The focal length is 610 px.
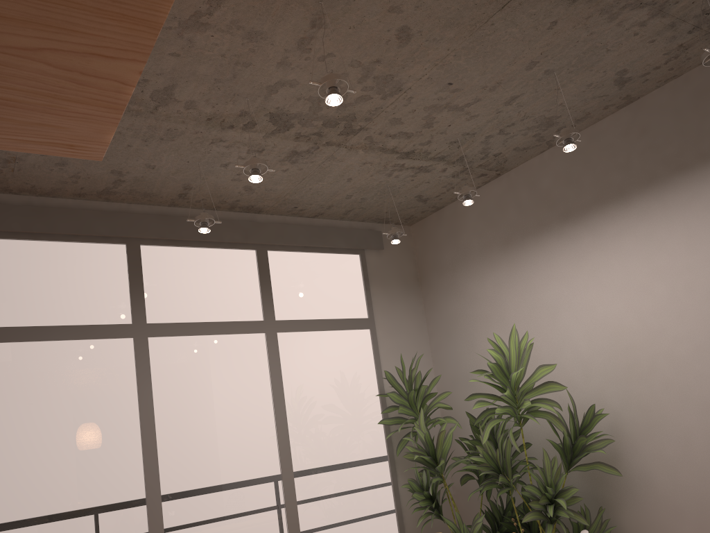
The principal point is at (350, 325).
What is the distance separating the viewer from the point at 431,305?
18.8 ft

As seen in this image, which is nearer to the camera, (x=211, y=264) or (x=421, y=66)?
(x=421, y=66)

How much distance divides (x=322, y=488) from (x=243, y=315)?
1.51 m

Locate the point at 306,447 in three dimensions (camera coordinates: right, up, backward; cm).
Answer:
(-35, -97, -486)

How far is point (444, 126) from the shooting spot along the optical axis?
156 inches

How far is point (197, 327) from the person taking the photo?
4.58 meters

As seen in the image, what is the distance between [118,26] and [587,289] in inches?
143

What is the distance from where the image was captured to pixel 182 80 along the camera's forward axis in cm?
308

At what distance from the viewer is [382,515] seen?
511 centimetres

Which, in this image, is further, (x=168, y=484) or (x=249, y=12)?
(x=168, y=484)

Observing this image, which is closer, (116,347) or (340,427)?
(116,347)

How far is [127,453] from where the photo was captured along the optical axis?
414 centimetres

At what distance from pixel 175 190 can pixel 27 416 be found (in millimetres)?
1809

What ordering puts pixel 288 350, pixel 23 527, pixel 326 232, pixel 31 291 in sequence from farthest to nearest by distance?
1. pixel 326 232
2. pixel 288 350
3. pixel 31 291
4. pixel 23 527

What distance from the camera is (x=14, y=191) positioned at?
4059 mm

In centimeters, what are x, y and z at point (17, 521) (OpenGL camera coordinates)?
(-203, -119, -373)

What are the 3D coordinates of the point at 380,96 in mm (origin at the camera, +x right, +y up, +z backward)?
(171, 1308, -3495)

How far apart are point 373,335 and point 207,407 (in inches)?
64.5

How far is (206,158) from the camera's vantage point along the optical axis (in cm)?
397

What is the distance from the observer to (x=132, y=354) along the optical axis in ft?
14.1

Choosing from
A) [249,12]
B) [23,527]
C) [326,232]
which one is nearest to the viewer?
[249,12]

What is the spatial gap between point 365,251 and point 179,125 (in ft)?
7.90

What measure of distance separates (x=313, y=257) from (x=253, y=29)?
2.61m
